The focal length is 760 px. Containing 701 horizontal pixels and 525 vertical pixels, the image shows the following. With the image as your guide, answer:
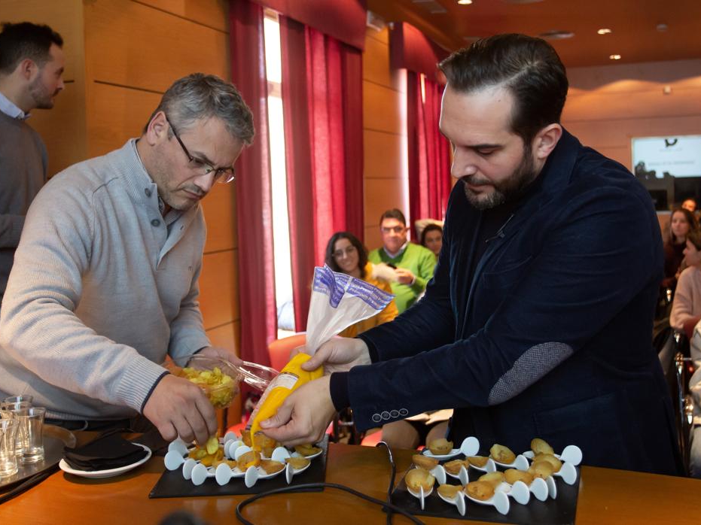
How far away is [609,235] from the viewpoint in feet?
4.61

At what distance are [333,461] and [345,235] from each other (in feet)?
11.1

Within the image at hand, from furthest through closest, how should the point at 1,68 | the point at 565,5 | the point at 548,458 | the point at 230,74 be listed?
the point at 565,5 > the point at 230,74 > the point at 1,68 > the point at 548,458

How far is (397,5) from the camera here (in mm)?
7159

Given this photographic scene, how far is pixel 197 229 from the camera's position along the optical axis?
2051 mm

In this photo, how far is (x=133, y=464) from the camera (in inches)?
56.8

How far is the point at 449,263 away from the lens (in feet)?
5.92

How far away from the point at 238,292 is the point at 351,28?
99.6 inches

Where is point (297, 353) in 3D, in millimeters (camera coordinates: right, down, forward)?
(-112, 191, 1615)

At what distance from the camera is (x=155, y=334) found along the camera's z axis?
6.18ft

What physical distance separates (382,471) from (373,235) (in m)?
5.60

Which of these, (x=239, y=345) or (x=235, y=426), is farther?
(x=239, y=345)

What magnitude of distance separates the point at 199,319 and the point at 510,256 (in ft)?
3.16

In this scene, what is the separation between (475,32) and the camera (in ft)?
29.6

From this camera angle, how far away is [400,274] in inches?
215

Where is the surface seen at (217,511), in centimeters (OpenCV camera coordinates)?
(-21, 40, 124)

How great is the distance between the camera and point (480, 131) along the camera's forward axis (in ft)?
4.64

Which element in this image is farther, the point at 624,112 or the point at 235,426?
the point at 624,112

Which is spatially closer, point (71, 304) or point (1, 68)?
point (71, 304)

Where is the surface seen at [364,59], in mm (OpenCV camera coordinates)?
(130, -1817, 6826)

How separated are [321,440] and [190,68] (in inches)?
116

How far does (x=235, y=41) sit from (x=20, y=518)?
354cm

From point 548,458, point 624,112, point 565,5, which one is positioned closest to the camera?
point 548,458
